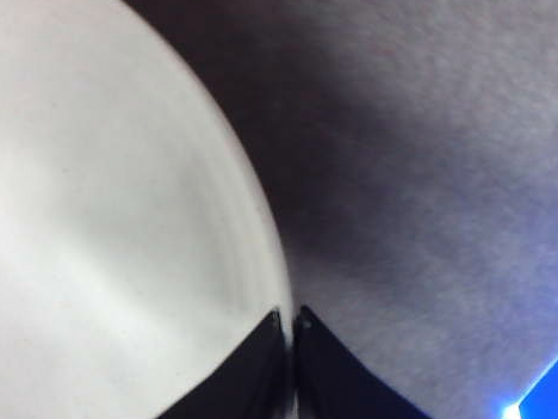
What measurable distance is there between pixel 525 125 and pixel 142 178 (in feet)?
0.380

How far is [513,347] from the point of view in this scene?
0.174m

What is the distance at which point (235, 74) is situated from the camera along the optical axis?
0.187 m

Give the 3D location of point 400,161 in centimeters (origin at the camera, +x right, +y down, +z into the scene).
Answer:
(4.0, -1.6, 17.7)

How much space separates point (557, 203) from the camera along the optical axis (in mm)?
166

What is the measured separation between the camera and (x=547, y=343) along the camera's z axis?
0.561 feet

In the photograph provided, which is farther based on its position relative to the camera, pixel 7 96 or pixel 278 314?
pixel 7 96

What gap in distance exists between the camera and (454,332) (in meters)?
0.178

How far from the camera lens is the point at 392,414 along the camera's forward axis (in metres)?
0.081

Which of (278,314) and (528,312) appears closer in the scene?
(278,314)

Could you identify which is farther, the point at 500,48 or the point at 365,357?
the point at 365,357

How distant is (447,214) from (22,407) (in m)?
0.151

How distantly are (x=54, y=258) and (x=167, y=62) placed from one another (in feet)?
0.246

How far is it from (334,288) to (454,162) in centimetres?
5.8

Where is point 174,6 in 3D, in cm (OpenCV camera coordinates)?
(-3.6, -7.0, 19.0)

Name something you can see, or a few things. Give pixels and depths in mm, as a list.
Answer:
- plate (56, 228): 168 mm

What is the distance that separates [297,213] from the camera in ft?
0.614

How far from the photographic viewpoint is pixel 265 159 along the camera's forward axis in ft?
0.617
